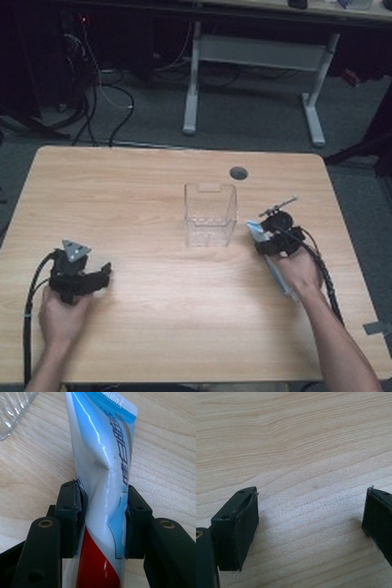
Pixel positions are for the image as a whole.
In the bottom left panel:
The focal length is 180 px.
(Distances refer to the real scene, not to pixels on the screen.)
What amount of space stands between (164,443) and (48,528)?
0.105 metres

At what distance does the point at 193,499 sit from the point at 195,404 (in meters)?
0.072

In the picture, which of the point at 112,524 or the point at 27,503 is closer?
the point at 112,524

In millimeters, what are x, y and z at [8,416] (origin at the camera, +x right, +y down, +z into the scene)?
(-62, -51, 117)

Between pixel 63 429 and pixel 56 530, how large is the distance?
83 millimetres

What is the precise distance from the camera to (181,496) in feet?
0.418

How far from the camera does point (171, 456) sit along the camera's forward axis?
0.131 metres

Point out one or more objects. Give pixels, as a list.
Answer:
- tube (100, 474)

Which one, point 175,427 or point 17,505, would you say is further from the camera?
point 175,427

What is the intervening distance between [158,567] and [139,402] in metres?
0.115

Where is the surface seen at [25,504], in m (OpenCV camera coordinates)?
(-0.048, 0.009, 0.114)

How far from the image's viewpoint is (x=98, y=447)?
0.073 meters

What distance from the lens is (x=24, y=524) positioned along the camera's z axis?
112mm

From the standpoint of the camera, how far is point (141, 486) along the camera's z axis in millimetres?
125

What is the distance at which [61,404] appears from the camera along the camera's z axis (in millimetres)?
126

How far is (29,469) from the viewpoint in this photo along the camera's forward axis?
0.384ft

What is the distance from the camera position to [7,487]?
0.373ft

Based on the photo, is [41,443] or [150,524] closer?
[150,524]
